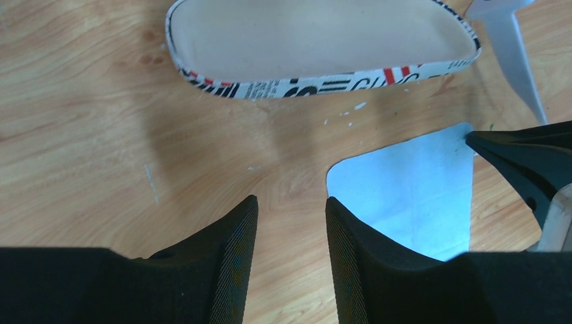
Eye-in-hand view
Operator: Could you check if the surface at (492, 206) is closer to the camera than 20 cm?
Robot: no
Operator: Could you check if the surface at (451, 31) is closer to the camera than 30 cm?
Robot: yes
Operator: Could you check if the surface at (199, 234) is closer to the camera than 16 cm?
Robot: yes
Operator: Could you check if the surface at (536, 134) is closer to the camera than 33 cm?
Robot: yes
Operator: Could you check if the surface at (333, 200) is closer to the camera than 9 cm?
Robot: no
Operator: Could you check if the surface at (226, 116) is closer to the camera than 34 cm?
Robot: yes
